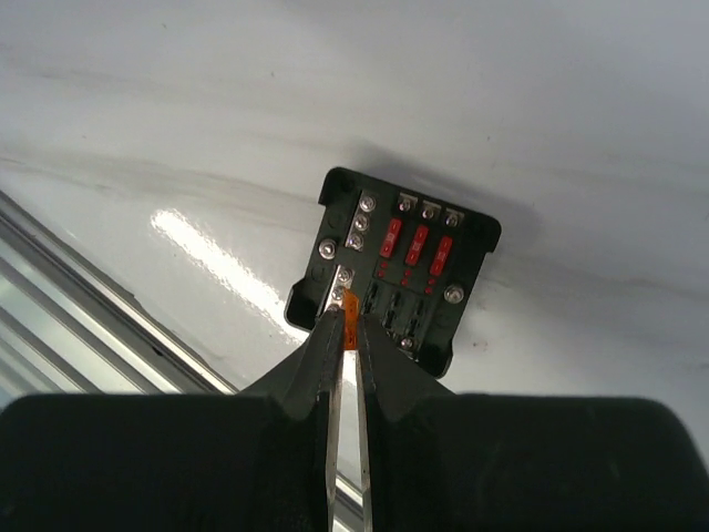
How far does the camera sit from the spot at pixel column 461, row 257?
21.4 cm
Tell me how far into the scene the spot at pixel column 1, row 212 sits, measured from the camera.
28.6 cm
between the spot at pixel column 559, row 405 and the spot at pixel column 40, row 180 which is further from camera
The spot at pixel column 40, row 180
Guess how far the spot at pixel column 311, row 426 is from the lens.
6.4 cm
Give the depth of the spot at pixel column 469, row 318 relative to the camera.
24.2 cm
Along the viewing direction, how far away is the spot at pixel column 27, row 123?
27.3 cm
